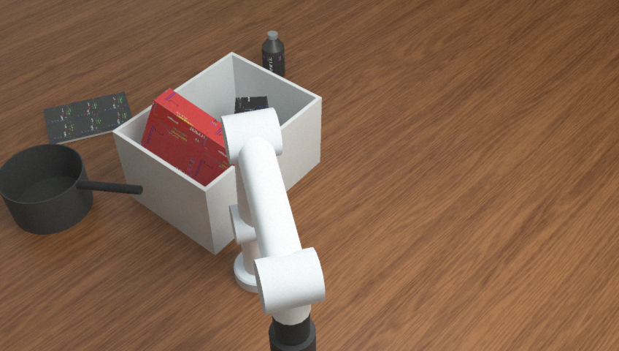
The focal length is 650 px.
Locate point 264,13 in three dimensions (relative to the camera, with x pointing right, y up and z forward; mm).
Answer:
(-155, 557, 2252)

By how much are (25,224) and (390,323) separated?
88.3 centimetres

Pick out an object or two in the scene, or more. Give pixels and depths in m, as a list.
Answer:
- bottle [274,54]: 1.924 m
- book [87,118]: 1.849 m

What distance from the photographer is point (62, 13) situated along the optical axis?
7.361ft

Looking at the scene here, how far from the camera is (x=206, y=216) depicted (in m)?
1.443

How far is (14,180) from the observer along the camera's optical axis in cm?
162.2

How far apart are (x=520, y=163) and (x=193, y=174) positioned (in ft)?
2.854

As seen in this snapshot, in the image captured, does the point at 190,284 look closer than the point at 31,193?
Yes

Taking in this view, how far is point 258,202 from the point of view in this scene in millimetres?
1033

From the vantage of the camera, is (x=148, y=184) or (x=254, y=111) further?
(x=148, y=184)

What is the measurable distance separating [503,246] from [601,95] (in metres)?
0.702

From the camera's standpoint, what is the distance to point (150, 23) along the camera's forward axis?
86.76 inches

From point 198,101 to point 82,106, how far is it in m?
0.416

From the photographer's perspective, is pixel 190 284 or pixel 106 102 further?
pixel 106 102

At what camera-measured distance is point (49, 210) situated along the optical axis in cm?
151.6

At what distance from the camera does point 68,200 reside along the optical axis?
1535mm

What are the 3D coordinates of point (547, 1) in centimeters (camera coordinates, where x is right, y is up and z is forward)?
(84.6, 61.8, 232.1)

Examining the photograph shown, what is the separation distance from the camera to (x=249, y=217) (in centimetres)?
129.5
